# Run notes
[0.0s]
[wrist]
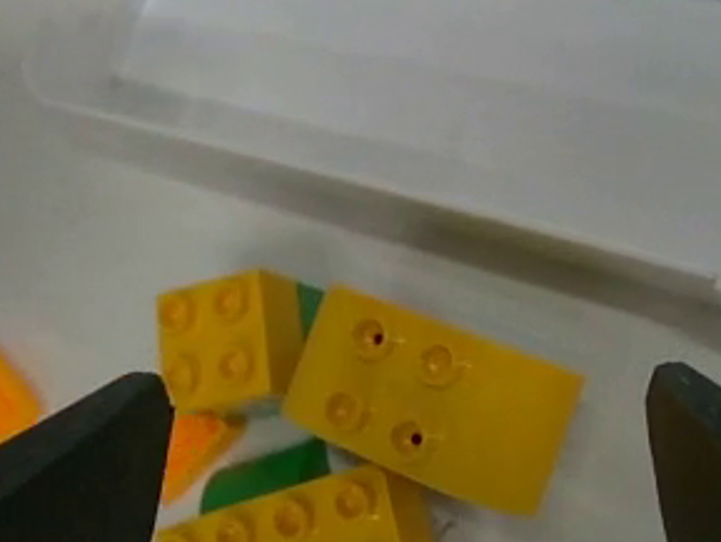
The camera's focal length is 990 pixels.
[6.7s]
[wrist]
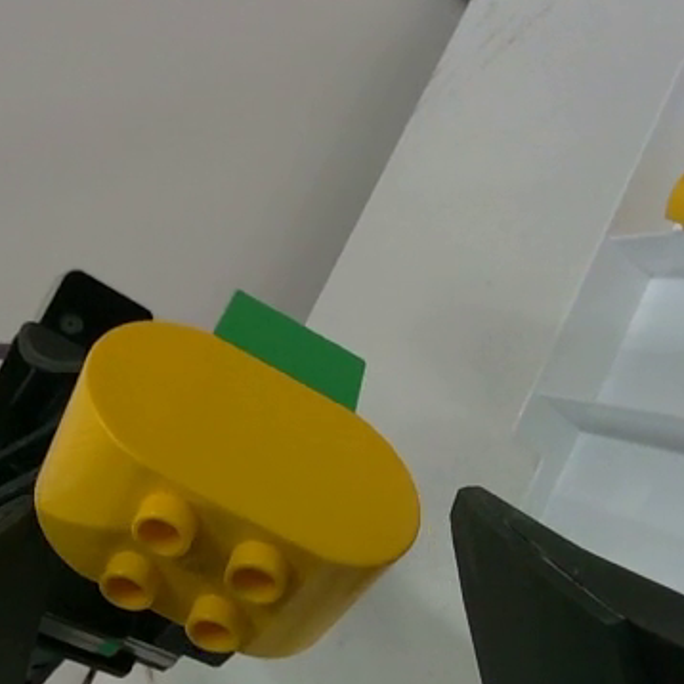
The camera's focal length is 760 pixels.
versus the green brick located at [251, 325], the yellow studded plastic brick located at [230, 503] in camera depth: closer
